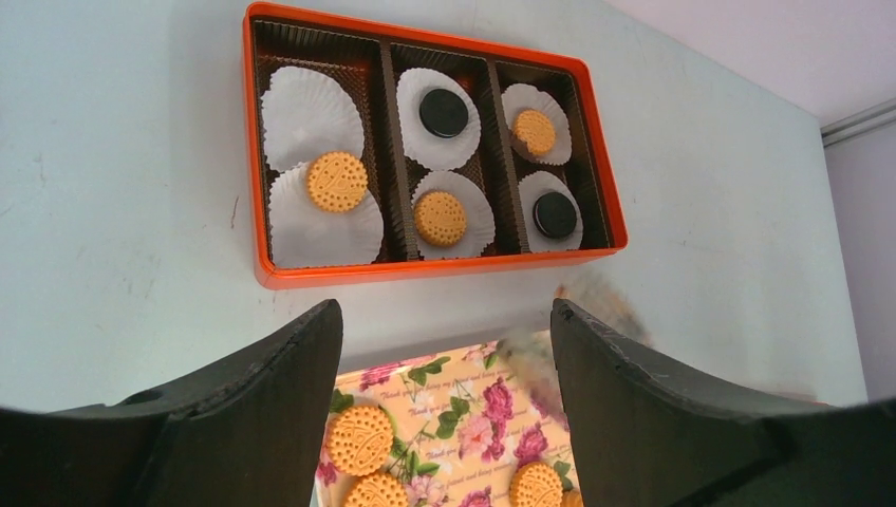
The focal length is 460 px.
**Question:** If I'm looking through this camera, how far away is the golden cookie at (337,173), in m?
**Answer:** Roughly 0.349 metres.

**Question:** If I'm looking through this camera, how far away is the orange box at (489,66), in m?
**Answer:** Roughly 0.415 metres.

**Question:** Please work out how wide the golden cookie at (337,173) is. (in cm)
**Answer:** About 4.6 centimetres.

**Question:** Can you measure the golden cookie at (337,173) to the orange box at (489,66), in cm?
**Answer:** That's roughly 17.8 centimetres.

